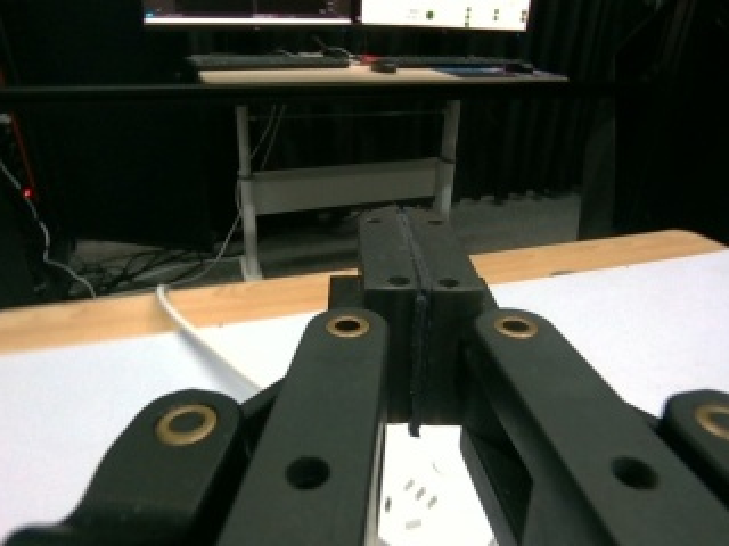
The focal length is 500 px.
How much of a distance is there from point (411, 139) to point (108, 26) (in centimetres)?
125.1

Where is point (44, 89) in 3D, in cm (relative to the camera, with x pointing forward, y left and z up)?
(90.3, 58.9, 33.8)

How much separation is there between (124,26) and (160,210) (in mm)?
619

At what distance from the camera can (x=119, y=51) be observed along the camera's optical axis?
61.73 inches

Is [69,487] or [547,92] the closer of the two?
[69,487]

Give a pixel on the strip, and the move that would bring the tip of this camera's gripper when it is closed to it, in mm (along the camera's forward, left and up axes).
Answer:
[420,492], offset (111, -15, -97)

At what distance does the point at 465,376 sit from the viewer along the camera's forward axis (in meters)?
0.085

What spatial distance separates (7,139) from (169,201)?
529mm

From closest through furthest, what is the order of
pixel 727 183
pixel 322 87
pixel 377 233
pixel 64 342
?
pixel 377 233
pixel 64 342
pixel 322 87
pixel 727 183

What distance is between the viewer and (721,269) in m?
0.512

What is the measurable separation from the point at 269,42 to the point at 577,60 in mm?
1722

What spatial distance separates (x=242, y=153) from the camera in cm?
161.2

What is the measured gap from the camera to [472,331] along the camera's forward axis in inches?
3.08

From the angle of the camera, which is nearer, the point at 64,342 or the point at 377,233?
the point at 377,233

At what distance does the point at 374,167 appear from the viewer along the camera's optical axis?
190.9 centimetres

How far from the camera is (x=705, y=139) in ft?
4.723

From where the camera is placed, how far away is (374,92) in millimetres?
1174

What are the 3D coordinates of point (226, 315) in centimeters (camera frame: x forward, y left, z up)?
(43.5, 12.1, -3.7)
